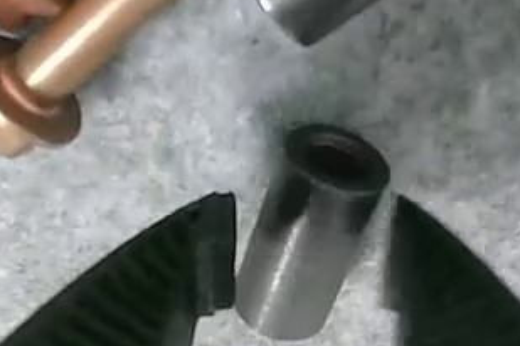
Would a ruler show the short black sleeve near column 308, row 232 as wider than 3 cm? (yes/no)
no
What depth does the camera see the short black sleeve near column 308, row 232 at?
12 cm
